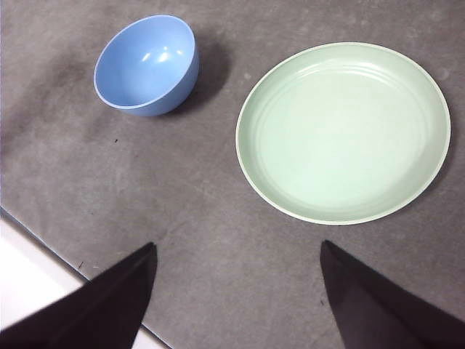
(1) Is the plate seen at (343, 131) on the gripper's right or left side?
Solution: right
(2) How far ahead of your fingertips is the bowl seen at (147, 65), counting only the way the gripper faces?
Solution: 36.1 cm
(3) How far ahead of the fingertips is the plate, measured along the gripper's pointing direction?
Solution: 22.7 cm
